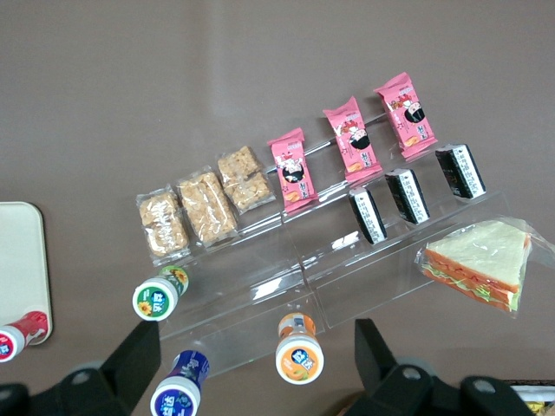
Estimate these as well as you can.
Robot, is the sandwich under 7.5 in from your finger tips? Format: JSON
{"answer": false}
